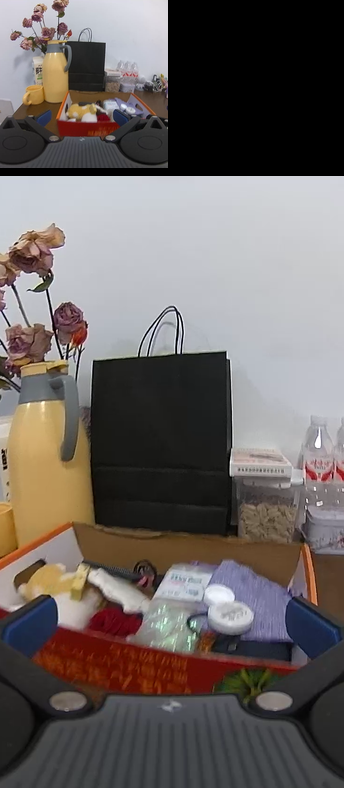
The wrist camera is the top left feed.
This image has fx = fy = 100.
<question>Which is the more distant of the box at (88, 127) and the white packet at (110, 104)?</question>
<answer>The more distant is the white packet.</answer>
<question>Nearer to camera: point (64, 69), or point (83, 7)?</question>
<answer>Point (64, 69) is nearer the lens.</answer>
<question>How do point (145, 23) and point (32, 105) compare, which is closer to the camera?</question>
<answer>Point (32, 105) is closer.</answer>
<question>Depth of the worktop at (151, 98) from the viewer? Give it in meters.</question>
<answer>I'd say 0.565 m.</answer>
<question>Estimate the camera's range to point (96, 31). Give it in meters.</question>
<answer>Roughly 0.630 m.</answer>
